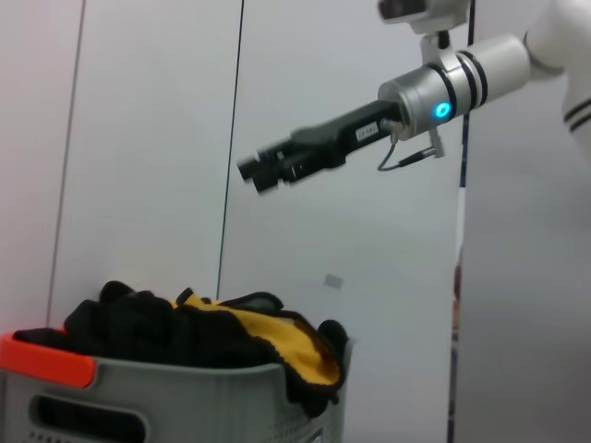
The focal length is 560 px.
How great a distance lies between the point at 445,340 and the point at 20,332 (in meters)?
0.647

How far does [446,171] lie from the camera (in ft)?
3.077

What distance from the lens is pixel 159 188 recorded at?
763mm

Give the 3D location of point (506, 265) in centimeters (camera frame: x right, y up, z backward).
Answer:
(52.9, -10.1, -138.2)

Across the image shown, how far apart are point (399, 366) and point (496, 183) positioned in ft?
2.240

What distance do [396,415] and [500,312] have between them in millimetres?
587

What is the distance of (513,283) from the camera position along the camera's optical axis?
1375 millimetres

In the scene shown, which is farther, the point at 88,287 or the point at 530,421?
the point at 530,421

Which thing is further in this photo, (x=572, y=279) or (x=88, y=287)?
(x=572, y=279)

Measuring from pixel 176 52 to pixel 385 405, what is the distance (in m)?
0.630

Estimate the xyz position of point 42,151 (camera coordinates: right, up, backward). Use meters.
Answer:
(-0.241, 0.071, -0.556)

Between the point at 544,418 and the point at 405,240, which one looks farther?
the point at 544,418

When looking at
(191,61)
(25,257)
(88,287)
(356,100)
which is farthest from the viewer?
(356,100)

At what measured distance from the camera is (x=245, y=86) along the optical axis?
3.252ft

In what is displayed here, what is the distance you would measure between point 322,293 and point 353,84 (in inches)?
14.24

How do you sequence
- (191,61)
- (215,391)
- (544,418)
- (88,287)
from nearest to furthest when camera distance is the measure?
(215,391), (88,287), (191,61), (544,418)

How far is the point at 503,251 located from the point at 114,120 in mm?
1043

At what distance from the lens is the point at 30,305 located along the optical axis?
549 millimetres

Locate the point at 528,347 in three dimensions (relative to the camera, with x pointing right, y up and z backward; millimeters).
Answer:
(571, -295, -1356)

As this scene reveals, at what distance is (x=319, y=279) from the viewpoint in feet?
3.108

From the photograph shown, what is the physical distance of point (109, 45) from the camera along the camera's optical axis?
2.135 feet

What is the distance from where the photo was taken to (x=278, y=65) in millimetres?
988

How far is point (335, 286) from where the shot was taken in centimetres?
94.2
